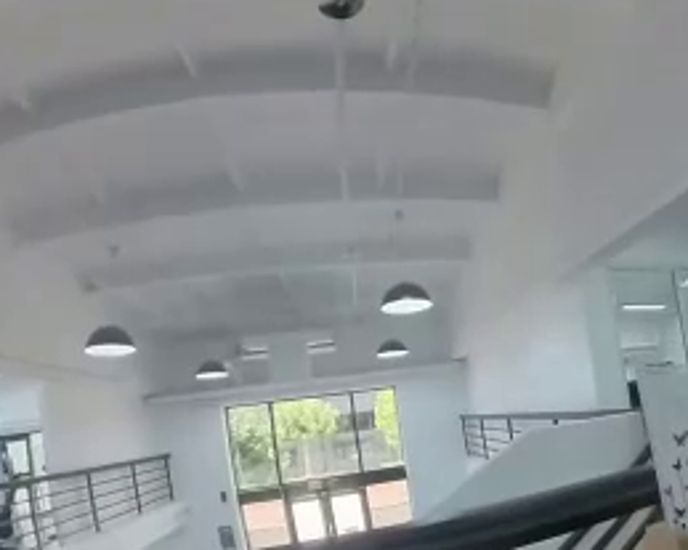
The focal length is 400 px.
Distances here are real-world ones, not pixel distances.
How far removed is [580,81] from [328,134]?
7.277 ft

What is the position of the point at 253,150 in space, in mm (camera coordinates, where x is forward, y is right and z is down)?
(4145, -876, -1168)

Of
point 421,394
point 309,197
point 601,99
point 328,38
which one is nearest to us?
point 601,99

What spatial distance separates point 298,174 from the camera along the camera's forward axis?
4565 mm

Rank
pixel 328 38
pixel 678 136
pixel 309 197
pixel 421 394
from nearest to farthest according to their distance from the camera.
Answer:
pixel 678 136, pixel 328 38, pixel 309 197, pixel 421 394

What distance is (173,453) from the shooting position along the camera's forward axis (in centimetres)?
685.4

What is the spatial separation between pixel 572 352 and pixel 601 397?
517 millimetres

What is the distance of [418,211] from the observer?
4.988 m

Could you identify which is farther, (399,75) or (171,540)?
(171,540)

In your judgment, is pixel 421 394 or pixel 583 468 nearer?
pixel 583 468

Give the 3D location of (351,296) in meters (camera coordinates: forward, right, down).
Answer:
(6.427, 0.114, 0.317)

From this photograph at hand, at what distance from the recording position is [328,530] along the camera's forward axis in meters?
5.903

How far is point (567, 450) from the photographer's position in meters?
1.849

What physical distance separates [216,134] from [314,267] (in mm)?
2264

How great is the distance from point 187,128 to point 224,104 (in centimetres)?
46.6

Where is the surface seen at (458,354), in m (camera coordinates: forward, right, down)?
(5.901, 1.663, 1.177)

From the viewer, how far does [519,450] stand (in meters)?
1.886

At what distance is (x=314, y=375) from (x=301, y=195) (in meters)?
2.973

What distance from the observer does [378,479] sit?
595.5 cm

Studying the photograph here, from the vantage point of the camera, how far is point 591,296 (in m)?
3.053

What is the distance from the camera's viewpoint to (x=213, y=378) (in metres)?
6.696

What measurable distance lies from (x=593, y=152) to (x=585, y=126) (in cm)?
23.8
